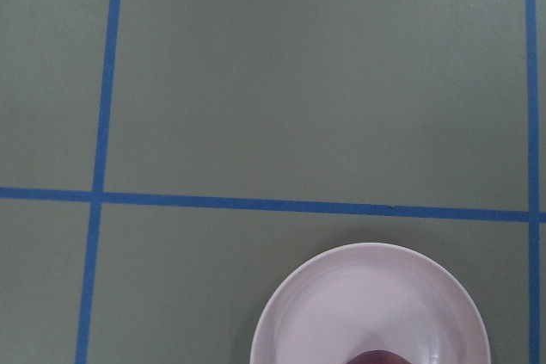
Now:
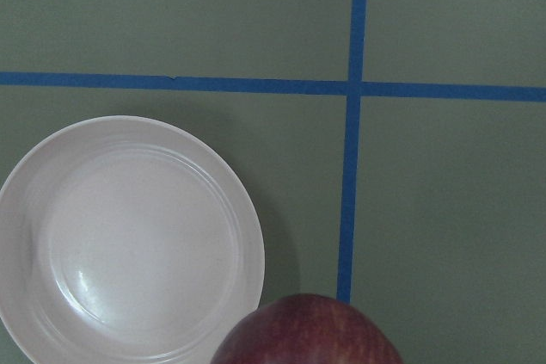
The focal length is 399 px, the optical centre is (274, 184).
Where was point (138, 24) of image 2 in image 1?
[364, 163]
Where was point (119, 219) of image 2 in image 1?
[351, 325]
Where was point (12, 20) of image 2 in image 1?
[256, 156]
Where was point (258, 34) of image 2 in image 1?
[459, 174]
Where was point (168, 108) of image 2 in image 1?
[388, 231]
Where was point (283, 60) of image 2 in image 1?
[479, 194]
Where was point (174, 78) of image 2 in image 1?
[393, 207]
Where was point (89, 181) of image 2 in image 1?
[326, 292]
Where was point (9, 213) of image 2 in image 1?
[266, 324]
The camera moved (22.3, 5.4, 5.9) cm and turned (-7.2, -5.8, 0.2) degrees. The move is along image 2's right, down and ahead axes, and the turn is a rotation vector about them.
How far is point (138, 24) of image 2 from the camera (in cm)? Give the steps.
Same point in image 1: (364, 163)
Lens distortion: small
Without the rotation = (364, 163) rotated by (7.2, 5.8, -0.2) degrees = (409, 110)
Disparity in x = 409 - 138 = 271 px
Pixels from centre = 409 - 274 = 135 px
Depth = (focal length * move right - pixels from centre * move ahead) / disparity = (399 * 22.3 - 135 * 5.9) / 271 = (8897.7 - 796.5) / 271 = 8101.2 / 271 = 29.9 cm
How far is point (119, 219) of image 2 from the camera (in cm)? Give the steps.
Same point in image 1: (351, 325)
Lens distortion: small
Without the rotation = (351, 325) rotated by (7.2, 5.8, -0.2) degrees = (391, 273)
Disparity in x = 391 - 119 = 272 px
Pixels from centre = 391 - 274 = 117 px
Depth = (focal length * move right - pixels from centre * move ahead) / disparity = (399 * 22.3 - 117 * 5.9) / 272 = (8897.7 - 690.3) / 272 = 8207.4 / 272 = 30.2 cm
